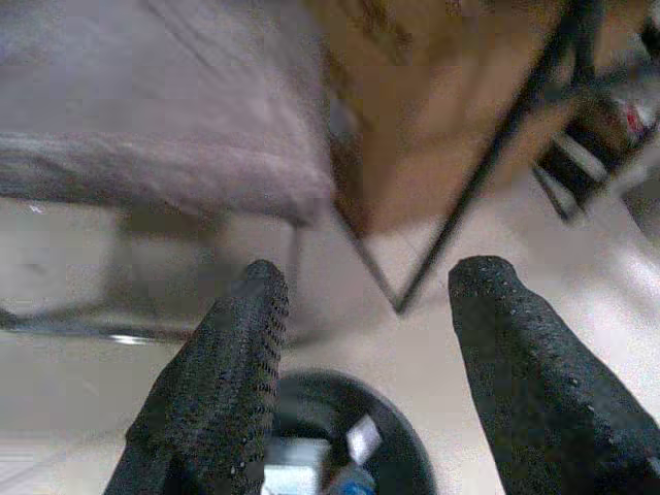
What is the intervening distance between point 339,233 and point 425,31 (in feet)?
1.424

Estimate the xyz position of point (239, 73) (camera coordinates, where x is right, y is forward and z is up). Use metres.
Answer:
(-0.102, 0.451, 0.189)

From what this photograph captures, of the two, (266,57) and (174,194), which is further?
(266,57)

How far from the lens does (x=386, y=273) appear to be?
0.855 metres

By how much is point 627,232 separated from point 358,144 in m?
0.728

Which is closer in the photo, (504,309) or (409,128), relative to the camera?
(504,309)

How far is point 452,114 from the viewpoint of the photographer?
0.669m

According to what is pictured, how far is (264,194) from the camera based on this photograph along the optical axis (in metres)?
0.404

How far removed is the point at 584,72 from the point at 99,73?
0.532 metres

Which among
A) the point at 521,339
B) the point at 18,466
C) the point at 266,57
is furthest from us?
the point at 18,466

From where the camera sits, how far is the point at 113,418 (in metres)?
0.622

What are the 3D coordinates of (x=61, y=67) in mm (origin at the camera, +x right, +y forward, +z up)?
(-275, 419, 183)

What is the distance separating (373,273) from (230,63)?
0.506m

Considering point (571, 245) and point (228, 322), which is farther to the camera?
point (571, 245)

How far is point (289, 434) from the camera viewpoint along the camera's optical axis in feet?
1.896

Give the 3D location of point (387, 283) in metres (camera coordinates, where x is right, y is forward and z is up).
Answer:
(0.107, 0.844, -0.069)

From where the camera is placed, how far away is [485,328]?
79 millimetres

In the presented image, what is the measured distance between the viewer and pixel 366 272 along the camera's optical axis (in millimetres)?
852

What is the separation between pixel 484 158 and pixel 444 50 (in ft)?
0.511

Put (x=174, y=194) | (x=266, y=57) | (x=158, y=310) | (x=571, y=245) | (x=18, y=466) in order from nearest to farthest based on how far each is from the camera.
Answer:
(x=174, y=194) < (x=266, y=57) < (x=18, y=466) < (x=158, y=310) < (x=571, y=245)

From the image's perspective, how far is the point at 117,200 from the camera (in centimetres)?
40.9

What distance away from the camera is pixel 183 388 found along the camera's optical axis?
63 mm

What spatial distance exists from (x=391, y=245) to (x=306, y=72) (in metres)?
0.479
